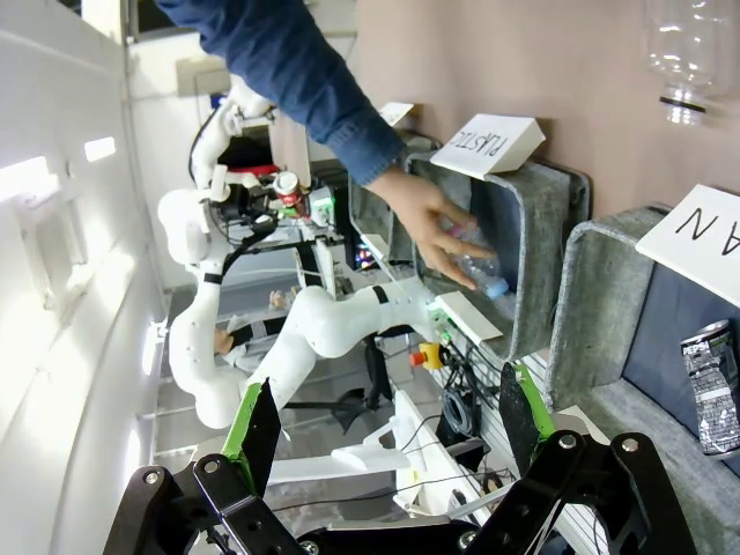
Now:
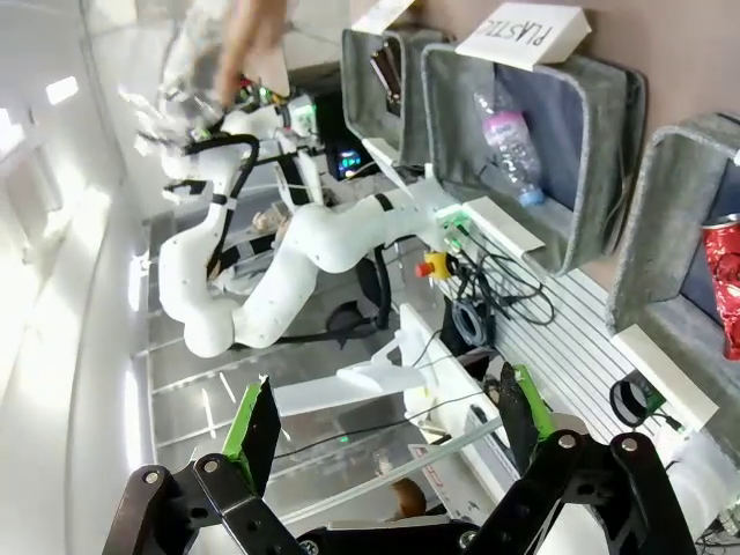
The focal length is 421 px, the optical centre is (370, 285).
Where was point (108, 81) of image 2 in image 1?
[144, 147]
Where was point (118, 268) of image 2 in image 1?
[135, 330]
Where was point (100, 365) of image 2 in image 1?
[105, 420]
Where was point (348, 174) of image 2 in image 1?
[364, 264]
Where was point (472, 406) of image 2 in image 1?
[454, 491]
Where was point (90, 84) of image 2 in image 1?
[127, 147]
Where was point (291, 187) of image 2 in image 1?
[307, 274]
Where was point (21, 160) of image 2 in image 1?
[53, 209]
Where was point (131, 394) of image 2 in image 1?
[133, 452]
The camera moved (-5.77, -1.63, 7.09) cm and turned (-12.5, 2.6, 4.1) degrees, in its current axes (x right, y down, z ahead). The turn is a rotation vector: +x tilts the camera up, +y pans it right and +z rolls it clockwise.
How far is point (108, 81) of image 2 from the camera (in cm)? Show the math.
Match in image 1: (144, 147)
Lens distortion: too large to triangulate
Depth: about 424.5 cm
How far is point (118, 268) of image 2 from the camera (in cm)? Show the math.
Match in image 1: (135, 330)
Lens distortion: too large to triangulate
Depth: about 367.9 cm
